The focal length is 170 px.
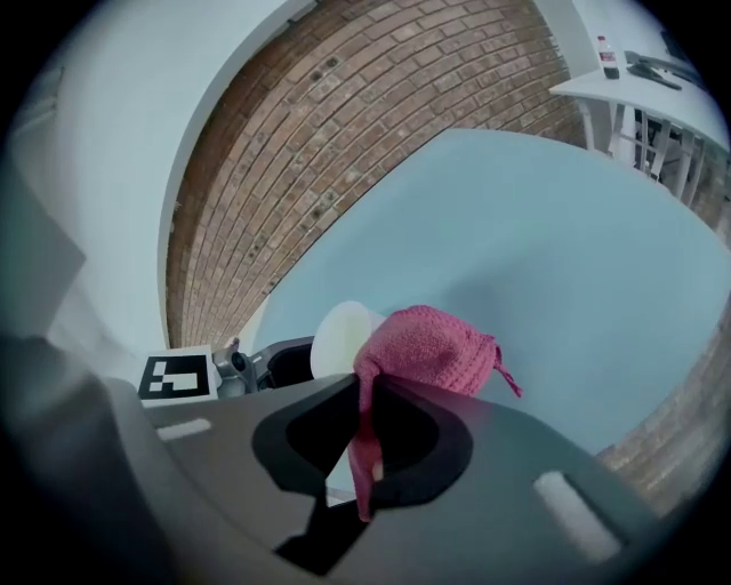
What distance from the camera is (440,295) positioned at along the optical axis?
204 millimetres

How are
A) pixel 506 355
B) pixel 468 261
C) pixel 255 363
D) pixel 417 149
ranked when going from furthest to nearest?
1. pixel 417 149
2. pixel 468 261
3. pixel 255 363
4. pixel 506 355

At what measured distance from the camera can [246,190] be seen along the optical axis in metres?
0.553

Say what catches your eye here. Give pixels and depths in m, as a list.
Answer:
- bunched pink cloth (433, 349): 0.099 m

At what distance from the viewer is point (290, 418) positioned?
2.02 inches

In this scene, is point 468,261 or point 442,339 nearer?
point 442,339

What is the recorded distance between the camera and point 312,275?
1.854 ft

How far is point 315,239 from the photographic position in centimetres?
75.1

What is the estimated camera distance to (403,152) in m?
0.525

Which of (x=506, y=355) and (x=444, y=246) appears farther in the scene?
(x=444, y=246)

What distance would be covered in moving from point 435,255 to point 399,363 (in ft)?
0.615

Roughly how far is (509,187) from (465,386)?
27.9 cm

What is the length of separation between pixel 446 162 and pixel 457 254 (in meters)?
0.305

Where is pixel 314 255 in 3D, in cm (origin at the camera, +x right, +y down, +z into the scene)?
(-21.6, -14.1, 66.3)

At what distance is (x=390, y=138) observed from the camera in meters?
0.490

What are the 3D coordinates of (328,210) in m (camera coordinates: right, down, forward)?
(-0.167, -0.330, 0.666)

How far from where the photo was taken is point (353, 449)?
9.6cm

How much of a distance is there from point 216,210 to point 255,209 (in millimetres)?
203
